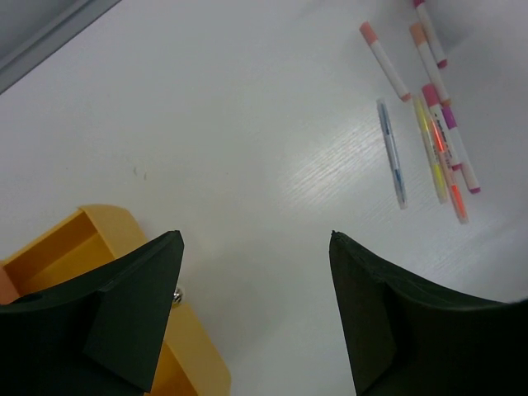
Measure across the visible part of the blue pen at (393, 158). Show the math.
Physical span ≈ 15.3 cm
Opposite edges: (380, 99), (404, 208)
Span in pixels = √((404 - 380)² + (208 - 99)²) = 112 px
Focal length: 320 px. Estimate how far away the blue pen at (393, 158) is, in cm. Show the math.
Depth = focal length · physical span / span in pixels = 320 · 15.3 / 112 = 43.7 cm
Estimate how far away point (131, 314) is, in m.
0.098
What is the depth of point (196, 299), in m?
0.439
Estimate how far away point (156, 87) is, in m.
0.459
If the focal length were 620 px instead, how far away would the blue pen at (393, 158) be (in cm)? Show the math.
Depth = focal length · physical span / span in pixels = 620 · 15.3 / 112 = 84.7 cm
